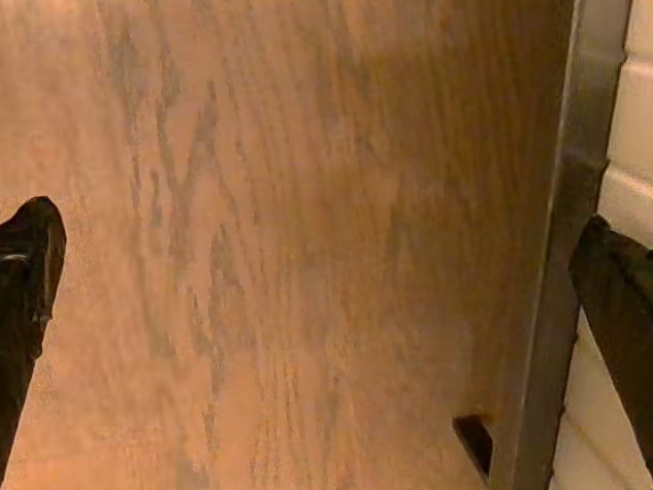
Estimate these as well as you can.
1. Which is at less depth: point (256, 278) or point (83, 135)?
point (83, 135)
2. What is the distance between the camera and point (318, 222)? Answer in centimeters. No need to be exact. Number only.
44
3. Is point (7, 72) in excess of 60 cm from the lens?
Nope
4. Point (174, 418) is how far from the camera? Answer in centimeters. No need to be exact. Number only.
47
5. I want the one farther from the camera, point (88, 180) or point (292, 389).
point (292, 389)
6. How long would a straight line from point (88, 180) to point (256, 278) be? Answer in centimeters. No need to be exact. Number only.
13
